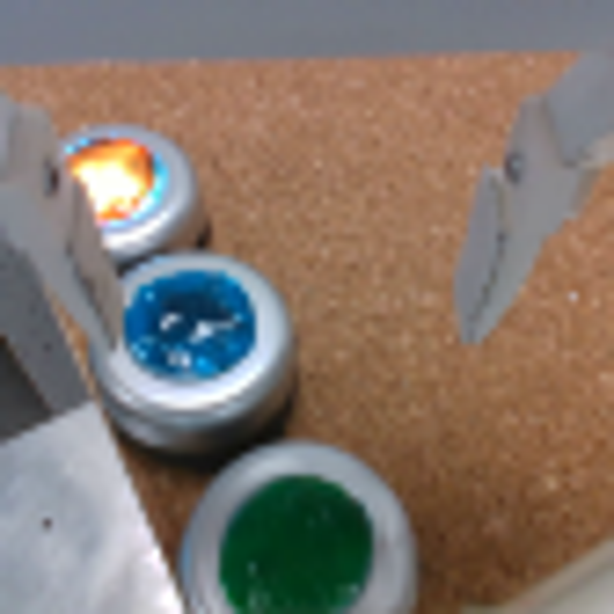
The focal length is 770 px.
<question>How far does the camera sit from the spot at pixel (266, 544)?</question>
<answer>21.1 centimeters</answer>
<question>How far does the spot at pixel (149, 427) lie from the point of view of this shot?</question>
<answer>24.4 centimeters</answer>
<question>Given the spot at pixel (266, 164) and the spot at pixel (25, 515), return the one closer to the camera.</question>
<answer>the spot at pixel (266, 164)</answer>
